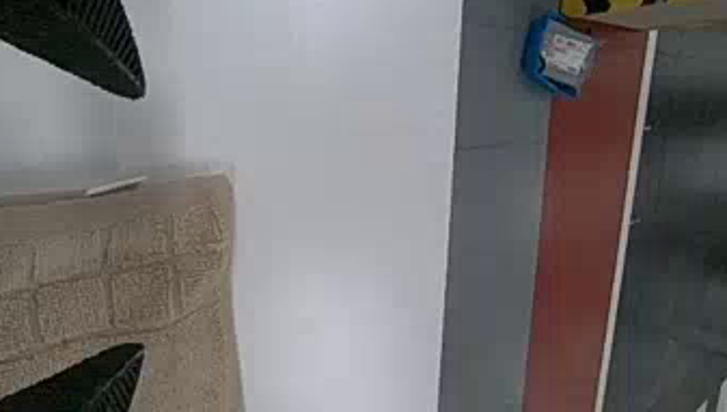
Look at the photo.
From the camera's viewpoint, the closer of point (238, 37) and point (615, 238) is point (238, 37).
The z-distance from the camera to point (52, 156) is 201 millimeters.
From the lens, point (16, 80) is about 189 millimeters away.
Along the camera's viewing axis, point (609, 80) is 2251 millimeters out.
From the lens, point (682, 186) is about 3181 millimeters away.
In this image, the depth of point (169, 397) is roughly 236 millimeters.
